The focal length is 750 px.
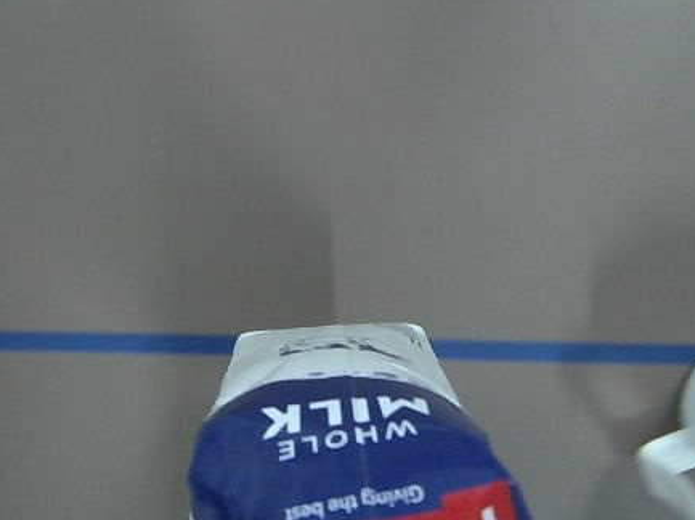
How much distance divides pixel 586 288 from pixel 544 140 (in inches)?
2.99

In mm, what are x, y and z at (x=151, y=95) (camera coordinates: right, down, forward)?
(-100, -84, 372)

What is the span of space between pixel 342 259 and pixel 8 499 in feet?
0.698

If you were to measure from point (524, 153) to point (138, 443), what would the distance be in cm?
24.4

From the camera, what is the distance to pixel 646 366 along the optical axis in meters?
0.380

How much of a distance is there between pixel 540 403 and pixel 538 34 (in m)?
0.183

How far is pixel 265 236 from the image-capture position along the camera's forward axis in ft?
1.234

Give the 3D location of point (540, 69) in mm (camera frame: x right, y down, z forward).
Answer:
(95, -94, 371)

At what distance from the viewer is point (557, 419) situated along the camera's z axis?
0.382 meters

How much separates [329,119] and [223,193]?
0.214 ft

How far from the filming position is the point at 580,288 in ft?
1.240

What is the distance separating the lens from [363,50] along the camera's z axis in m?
0.370

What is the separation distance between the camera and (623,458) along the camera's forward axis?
1.256 ft

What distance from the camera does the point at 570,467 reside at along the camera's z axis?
0.383m

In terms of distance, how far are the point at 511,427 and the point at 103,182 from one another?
240mm

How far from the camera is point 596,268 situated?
0.377 meters

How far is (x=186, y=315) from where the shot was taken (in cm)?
37.9

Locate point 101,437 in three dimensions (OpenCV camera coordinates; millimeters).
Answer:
(-126, 91, 382)
